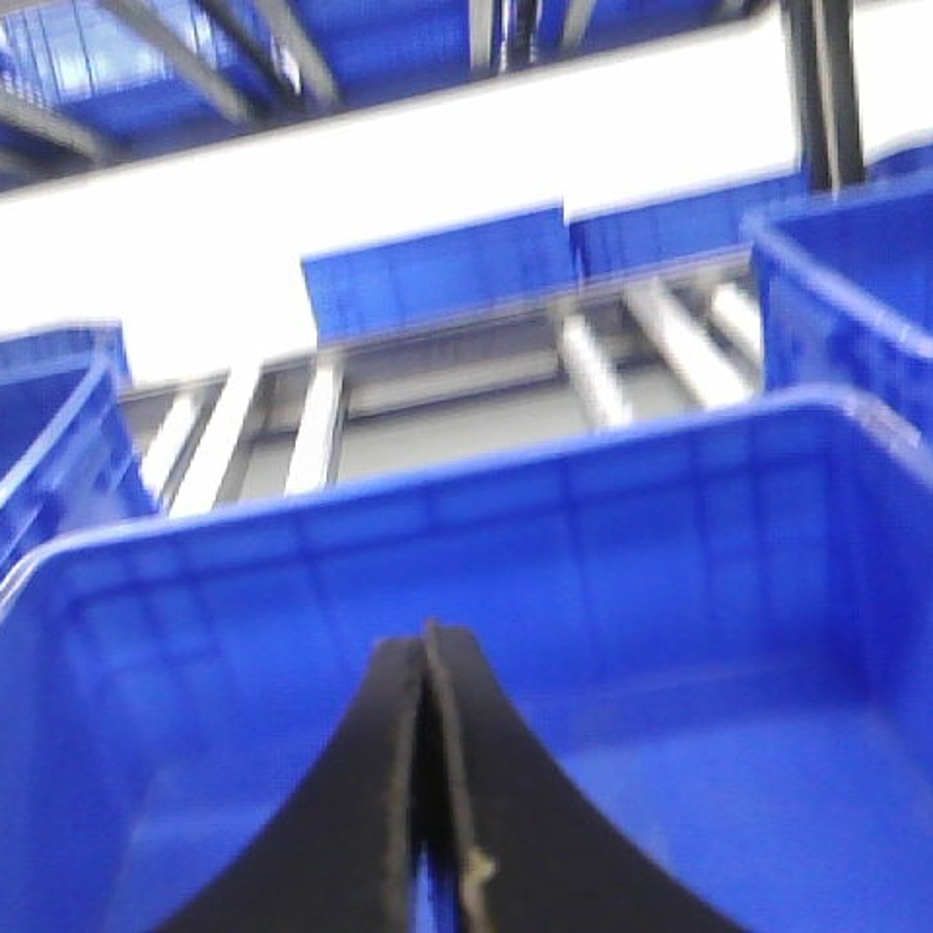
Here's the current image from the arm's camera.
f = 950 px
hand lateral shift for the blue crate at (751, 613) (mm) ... right: 181
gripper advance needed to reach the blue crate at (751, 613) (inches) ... 14.1
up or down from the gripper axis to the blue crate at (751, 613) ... down
